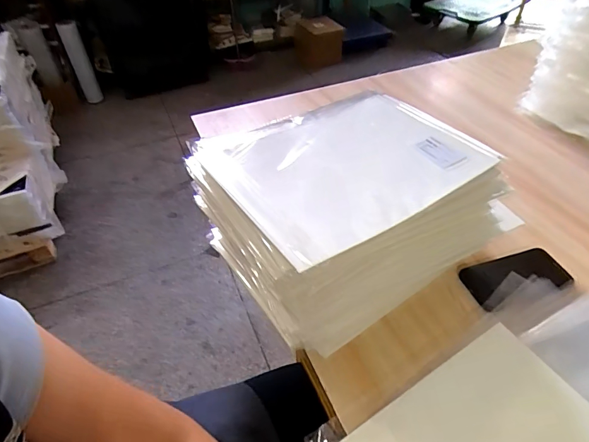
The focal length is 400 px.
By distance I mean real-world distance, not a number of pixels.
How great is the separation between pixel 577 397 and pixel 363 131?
407mm

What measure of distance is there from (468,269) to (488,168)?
18.2 cm

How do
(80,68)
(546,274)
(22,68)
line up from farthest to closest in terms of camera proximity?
(80,68) → (22,68) → (546,274)

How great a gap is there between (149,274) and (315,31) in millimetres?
1743

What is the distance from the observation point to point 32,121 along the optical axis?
1707mm

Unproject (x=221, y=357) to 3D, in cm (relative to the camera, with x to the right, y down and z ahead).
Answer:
(-24.1, 45.2, 133.3)

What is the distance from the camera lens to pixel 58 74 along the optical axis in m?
2.18

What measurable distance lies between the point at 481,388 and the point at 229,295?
3.665 feet

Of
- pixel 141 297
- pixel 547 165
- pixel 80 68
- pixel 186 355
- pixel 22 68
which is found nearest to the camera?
pixel 547 165

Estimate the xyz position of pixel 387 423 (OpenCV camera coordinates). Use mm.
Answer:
(105, 227, 451)

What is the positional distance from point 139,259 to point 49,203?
15.23 inches

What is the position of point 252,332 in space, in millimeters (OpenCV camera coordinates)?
(-146, 385, 1386)

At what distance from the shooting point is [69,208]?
1.79 m

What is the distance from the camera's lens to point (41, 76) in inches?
84.31

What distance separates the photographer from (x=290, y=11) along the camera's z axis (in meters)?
2.28

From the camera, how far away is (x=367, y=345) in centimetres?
52.3

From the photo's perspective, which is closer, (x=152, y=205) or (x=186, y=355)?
(x=186, y=355)

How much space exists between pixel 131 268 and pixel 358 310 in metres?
1.29

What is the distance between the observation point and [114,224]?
5.753 ft

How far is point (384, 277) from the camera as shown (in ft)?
1.57

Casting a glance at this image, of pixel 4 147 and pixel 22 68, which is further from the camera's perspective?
pixel 22 68

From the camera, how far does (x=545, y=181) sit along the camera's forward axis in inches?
25.16

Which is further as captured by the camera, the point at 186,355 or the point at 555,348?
the point at 186,355
